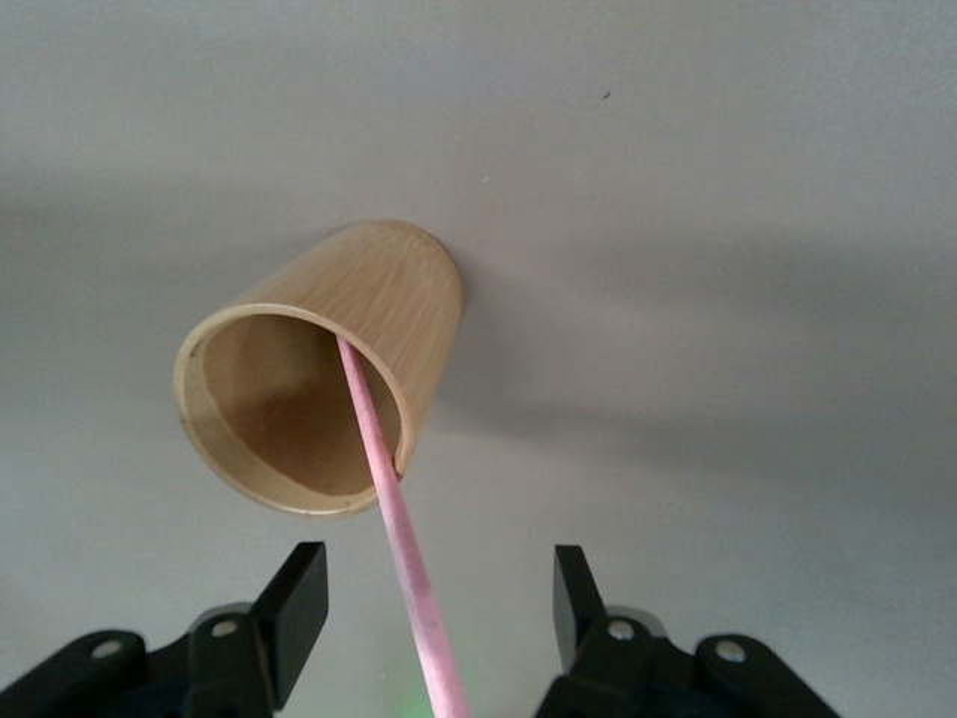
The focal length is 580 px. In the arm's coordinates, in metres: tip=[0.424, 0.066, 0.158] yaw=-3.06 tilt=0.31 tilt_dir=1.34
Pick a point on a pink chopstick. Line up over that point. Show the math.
Pink chopstick: pixel (391, 509)
Spot straight below the gripper: (487, 349)
Offset right in the picture: about -0.020 m
Offset up in the picture: about 0.004 m
Picture right, in the arm's axes = (cos(yaw), sin(yaw)) = (cos(-3.06), sin(-3.06)) = (-0.997, -0.082)
Picture up, in the arm's axes = (-sin(yaw), cos(yaw)) = (0.082, -0.997)
Move = offset right * picture right + offset up * picture up = -0.020 * (-0.997, -0.082) + 0.004 * (0.082, -0.997) = (0.020, -0.002) m
Target = tip + move = (0.424, 0.066) + (0.020, -0.002) = (0.444, 0.064) m
Length of the move = sqrt(0.020^2 + (-0.002)^2) = 0.02010 m
Already lined up (within 0.02 m)? 0.02010 >= 0.02, so no
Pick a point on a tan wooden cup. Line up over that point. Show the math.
Tan wooden cup: pixel (322, 368)
Spot straight below the gripper: (487, 349)
Offset right in the picture: about -0.072 m
Offset up in the picture: about 0.011 m (measured parallel to the ground, though from here the point appears below the landing spot)
Picture right, in the arm's axes = (cos(yaw), sin(yaw)) = (cos(-3.06), sin(-3.06)) = (-0.997, -0.082)
Picture up, in the arm's axes = (-sin(yaw), cos(yaw)) = (0.082, -0.997)
Move = offset right * picture right + offset up * picture up = -0.072 * (-0.997, -0.082) + 0.011 * (0.082, -0.997) = (0.073, -0.005) m
Target = tip + move = (0.424, 0.066) + (0.073, -0.005) = (0.497, 0.061) m
Length of the move = sqrt(0.073^2 + (-0.005)^2) = 0.073 m
Already lined up (within 0.02 m)? 0.073 >= 0.02, so no
